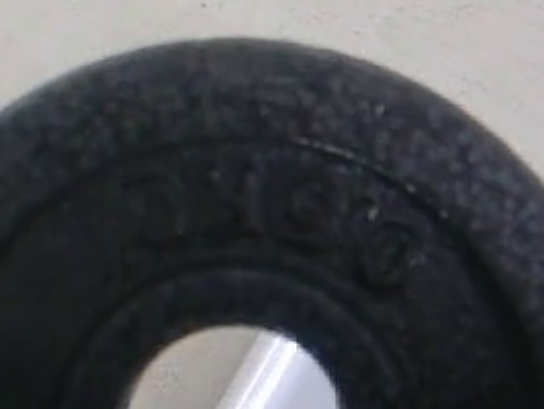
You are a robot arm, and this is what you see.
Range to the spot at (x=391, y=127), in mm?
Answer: Looks like 96 millimeters.
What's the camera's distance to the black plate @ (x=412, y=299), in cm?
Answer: 10.0 centimeters.
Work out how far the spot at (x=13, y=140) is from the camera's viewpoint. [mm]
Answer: About 95 millimeters from the camera.
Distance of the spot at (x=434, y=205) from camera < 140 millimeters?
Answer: yes
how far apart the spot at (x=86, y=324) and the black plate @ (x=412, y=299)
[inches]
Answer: Approximately 1.3 inches.
